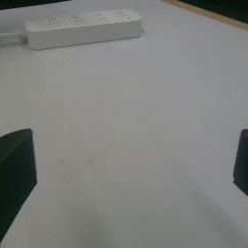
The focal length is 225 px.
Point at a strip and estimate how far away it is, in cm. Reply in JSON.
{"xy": [84, 27], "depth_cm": 36.5}
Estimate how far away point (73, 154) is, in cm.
21.0
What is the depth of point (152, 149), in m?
0.215
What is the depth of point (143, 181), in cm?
19.0
